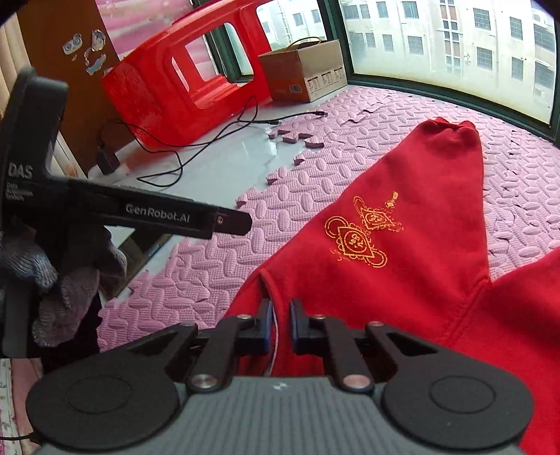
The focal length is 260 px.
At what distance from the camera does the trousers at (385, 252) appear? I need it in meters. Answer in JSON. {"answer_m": 0.21}
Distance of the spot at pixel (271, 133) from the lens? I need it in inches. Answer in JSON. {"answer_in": 18}
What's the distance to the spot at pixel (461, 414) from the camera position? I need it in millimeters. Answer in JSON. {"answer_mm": 36}
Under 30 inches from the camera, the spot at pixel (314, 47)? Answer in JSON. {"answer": true}
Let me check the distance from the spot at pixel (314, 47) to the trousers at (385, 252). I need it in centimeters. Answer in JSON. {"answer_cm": 55}
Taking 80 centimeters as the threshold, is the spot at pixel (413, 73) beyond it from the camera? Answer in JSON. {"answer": false}
